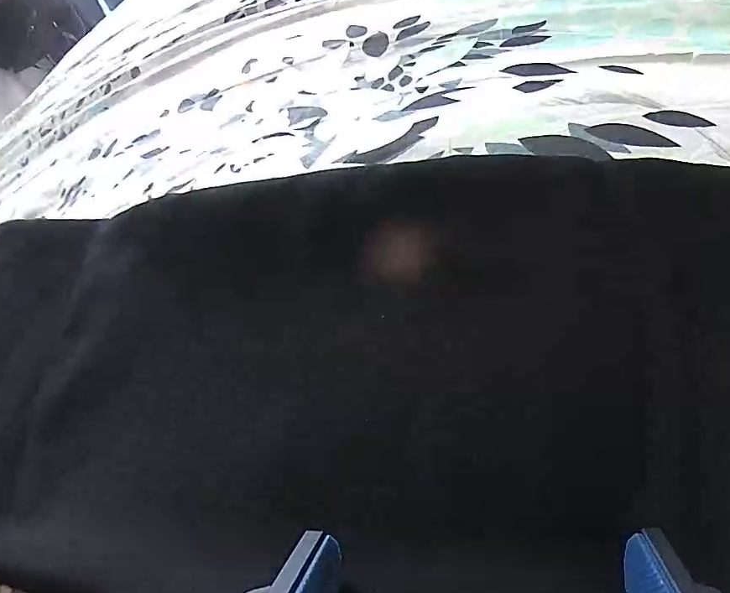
<question>Is the floral sheet at <473, 46> less than 600 mm away from where the picture was taken?
(1) Yes
(2) No</question>
<answer>1</answer>
<question>What distance separates the point at <478, 305> from the camera?
(1) 311 mm
(2) 157 mm
(3) 221 mm
(4) 439 mm</question>
<answer>2</answer>
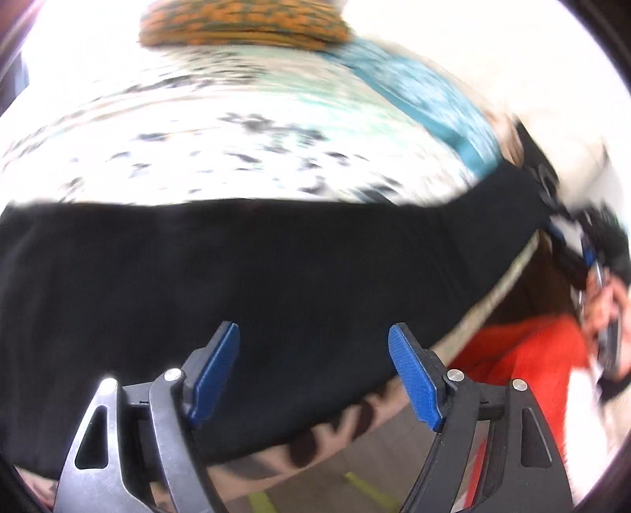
<question>Is the point at <383, 400> less than 70 mm away from where the picture was taken?
(1) Yes
(2) No</question>
<answer>2</answer>
<question>What distance separates the black pants at <256, 276> from the camera?
(1) 173 mm
(2) 109 mm
(3) 69 mm</question>
<answer>1</answer>
